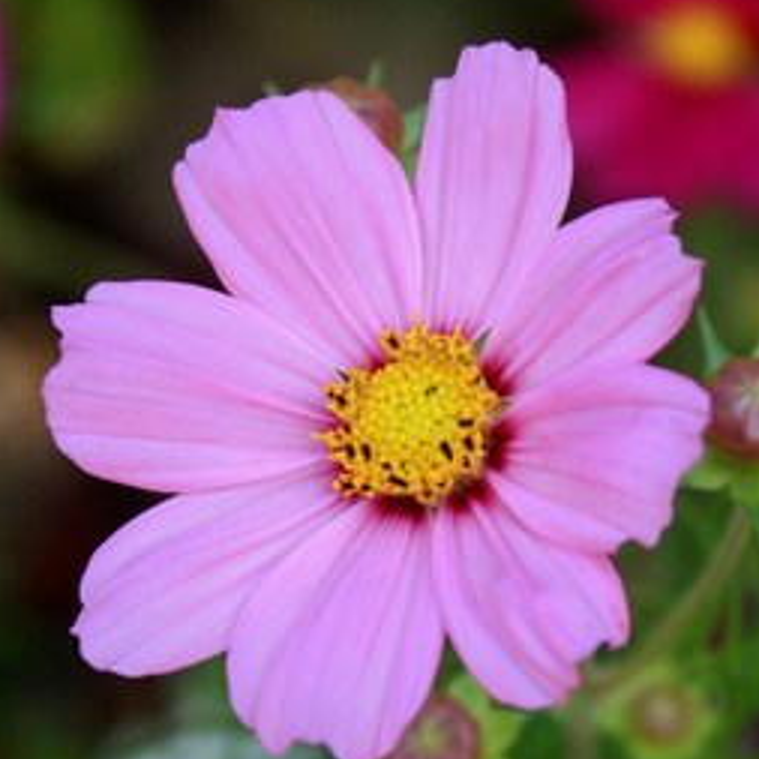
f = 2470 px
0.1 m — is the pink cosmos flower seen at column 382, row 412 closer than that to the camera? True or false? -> False.
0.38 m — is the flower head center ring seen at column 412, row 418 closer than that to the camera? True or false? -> True.
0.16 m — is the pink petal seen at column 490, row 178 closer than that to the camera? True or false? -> False.
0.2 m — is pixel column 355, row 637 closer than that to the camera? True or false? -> False.
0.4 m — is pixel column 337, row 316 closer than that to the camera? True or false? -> True.
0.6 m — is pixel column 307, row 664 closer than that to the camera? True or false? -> True.
